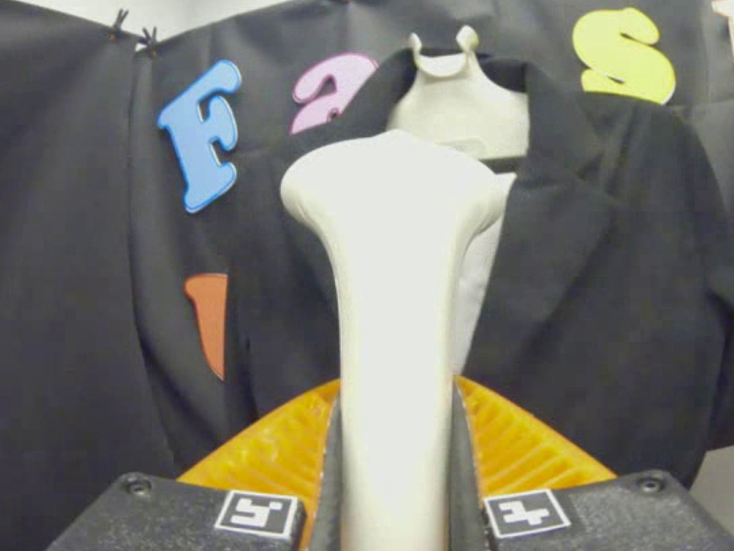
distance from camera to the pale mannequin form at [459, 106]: 331 millimeters
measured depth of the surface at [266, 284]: 358 millimeters
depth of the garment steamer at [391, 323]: 125 millimeters
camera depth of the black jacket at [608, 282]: 276 millimeters
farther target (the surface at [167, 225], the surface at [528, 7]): the surface at [167, 225]
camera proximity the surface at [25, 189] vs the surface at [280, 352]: the surface at [280, 352]
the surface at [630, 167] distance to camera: 280 millimeters
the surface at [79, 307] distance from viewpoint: 845 millimeters
